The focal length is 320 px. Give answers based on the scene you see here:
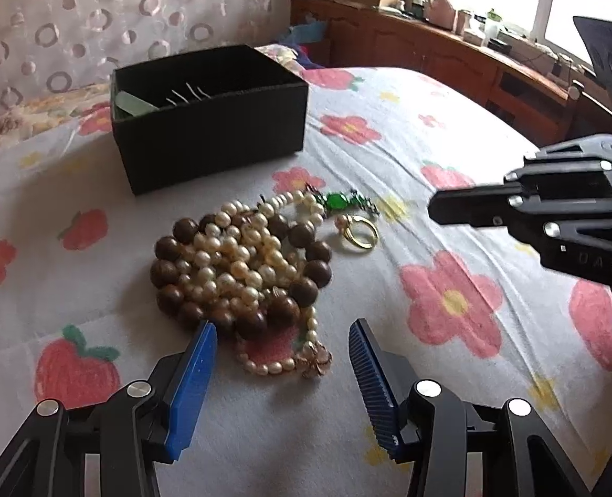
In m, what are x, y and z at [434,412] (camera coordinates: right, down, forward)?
(0.032, 0.039, 0.066)

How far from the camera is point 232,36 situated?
68.11 inches

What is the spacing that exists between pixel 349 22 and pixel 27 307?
194.0cm

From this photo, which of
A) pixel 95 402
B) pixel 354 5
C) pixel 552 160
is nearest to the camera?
pixel 95 402

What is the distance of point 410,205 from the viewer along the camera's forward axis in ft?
0.690

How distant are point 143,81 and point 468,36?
1.477 metres

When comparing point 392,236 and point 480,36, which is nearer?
point 392,236

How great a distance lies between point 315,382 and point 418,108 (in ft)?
1.059

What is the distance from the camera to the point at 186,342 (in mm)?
132

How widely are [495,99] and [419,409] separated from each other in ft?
4.630

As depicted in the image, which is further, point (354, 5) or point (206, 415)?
point (354, 5)

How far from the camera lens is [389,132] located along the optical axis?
0.278 meters

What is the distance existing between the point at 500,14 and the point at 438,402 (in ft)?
6.152

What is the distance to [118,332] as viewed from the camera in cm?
13.0

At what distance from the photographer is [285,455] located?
106 mm

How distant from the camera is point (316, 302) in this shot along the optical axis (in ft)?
0.505

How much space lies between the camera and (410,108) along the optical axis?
1.075ft

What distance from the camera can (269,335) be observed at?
0.139 meters

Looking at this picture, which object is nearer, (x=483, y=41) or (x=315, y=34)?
(x=483, y=41)

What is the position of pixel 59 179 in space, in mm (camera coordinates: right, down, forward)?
(-196, -55, 199)

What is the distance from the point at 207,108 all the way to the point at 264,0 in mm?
2132

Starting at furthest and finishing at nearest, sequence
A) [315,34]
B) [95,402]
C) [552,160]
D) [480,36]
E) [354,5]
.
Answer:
[315,34] > [354,5] > [480,36] > [552,160] > [95,402]

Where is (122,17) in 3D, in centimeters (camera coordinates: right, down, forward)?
(-102.0, -133.4, 126.7)
